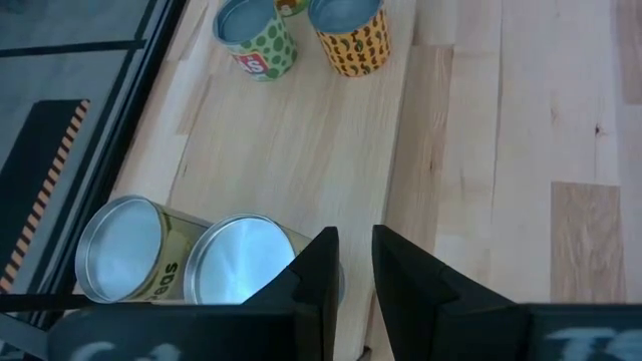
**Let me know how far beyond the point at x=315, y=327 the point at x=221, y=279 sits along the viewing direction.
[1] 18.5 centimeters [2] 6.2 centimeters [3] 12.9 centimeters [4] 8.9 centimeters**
3

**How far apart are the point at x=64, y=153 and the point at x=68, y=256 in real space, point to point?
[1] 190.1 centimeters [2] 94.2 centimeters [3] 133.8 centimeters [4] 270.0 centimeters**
1

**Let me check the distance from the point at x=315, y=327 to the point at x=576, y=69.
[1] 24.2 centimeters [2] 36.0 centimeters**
2

